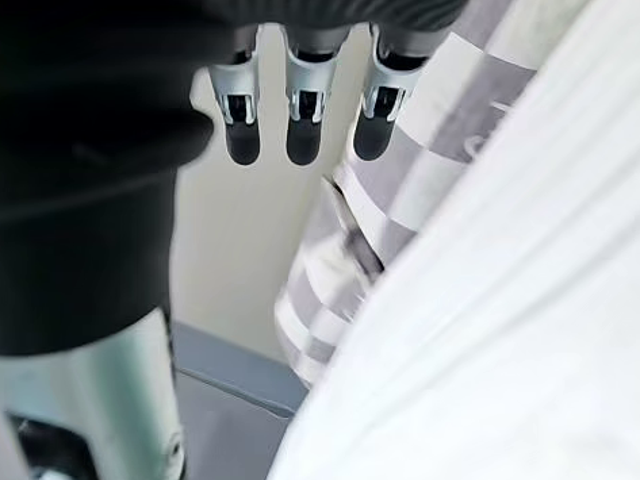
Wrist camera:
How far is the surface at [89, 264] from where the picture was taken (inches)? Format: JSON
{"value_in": 2.2}

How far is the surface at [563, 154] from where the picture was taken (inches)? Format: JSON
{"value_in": 10.3}

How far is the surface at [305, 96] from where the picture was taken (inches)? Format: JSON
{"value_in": 6.3}

